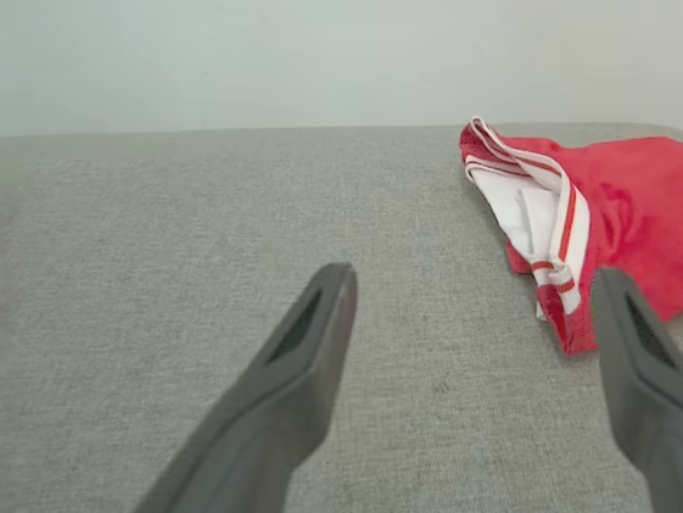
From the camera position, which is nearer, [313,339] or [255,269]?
[313,339]

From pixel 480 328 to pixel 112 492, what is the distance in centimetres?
14.0

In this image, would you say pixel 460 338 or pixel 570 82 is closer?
pixel 460 338

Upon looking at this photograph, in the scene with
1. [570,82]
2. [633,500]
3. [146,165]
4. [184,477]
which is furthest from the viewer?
[570,82]

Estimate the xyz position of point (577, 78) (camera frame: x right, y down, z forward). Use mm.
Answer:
(265, -202, 633)

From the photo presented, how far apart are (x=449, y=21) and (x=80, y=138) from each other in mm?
360

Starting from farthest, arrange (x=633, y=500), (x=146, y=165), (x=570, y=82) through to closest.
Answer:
(x=570, y=82) → (x=146, y=165) → (x=633, y=500)

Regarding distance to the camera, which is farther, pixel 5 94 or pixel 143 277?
pixel 5 94

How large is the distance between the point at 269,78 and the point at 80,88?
0.18 meters

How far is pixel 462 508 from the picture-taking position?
19.9 centimetres

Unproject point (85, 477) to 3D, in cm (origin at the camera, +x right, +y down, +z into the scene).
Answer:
(-8.1, 7.1, 22.5)

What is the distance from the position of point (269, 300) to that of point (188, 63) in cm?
44.0

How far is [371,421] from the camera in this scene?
8.86 inches

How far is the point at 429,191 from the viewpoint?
34.4 centimetres

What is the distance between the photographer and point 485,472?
8.09 inches

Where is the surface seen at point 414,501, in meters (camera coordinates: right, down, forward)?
(0.024, 0.079, 0.203)

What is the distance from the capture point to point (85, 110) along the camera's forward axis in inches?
26.53

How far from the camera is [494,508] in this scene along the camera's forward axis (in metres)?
0.20

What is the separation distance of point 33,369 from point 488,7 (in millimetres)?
519

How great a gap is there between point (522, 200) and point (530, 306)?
5.8cm

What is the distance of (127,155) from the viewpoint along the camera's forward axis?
1.386ft

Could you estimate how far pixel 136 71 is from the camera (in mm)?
648

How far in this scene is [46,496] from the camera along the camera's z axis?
0.728ft
